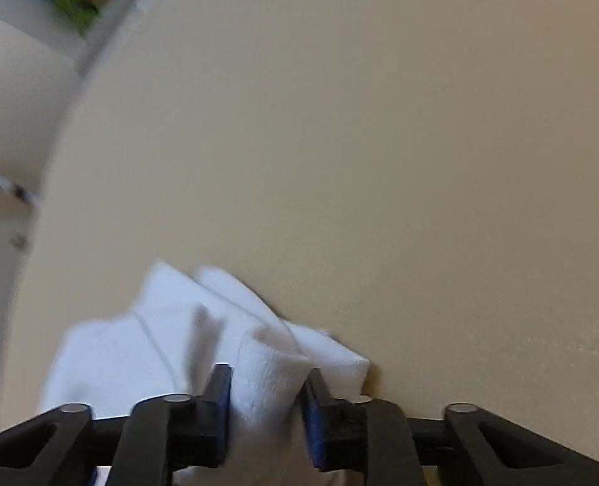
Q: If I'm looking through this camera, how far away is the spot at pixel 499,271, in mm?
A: Close to 149 mm.
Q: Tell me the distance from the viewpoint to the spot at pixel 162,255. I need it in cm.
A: 35.1 cm or so.
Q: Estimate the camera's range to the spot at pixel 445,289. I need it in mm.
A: Looks like 163 mm.
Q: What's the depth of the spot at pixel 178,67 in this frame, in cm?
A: Maybe 57.1 cm.
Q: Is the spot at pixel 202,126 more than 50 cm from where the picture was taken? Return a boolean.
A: False
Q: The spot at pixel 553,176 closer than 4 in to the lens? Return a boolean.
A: False
